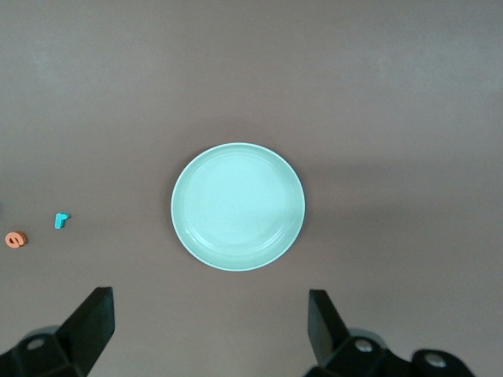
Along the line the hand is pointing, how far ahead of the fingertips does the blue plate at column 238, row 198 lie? 34.2 cm
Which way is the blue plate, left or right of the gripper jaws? Right
